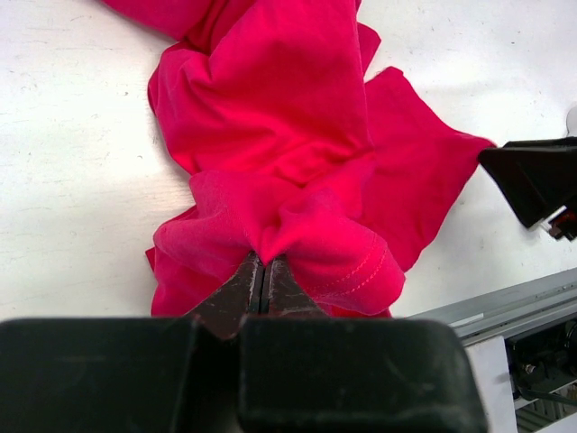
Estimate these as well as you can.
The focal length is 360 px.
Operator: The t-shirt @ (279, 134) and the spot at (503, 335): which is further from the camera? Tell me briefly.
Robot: My answer is the spot at (503, 335).
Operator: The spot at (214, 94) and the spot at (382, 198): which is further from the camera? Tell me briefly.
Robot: My answer is the spot at (382, 198).
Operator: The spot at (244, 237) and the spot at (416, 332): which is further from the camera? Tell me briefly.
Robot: My answer is the spot at (244, 237).
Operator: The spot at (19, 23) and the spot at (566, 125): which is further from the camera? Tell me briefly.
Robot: My answer is the spot at (566, 125).
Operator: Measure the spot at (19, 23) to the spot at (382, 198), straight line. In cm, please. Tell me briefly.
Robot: My estimate is 34.3 cm.
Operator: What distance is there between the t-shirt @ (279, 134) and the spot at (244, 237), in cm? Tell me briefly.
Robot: They're about 16.4 cm apart.
